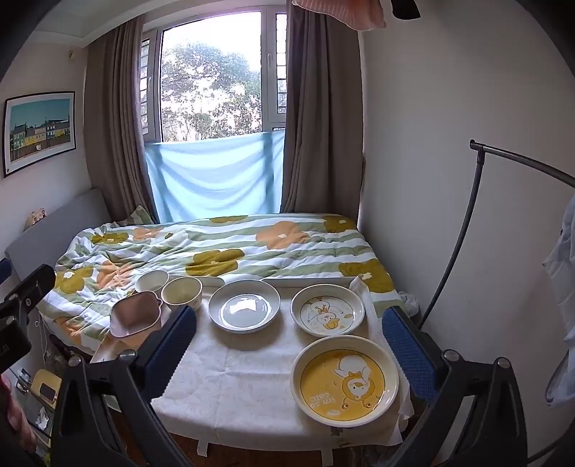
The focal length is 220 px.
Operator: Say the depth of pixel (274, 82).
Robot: 1.31 m
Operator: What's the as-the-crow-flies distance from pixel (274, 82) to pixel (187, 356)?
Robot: 1.72 m
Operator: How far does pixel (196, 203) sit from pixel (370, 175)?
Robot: 1.34 m
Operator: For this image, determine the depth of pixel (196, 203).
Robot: 1.67 m
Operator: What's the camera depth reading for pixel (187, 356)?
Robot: 0.39 m
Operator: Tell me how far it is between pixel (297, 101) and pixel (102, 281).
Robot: 1.59 m
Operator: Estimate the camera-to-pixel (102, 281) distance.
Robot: 0.84 m
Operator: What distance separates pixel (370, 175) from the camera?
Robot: 1.31 m
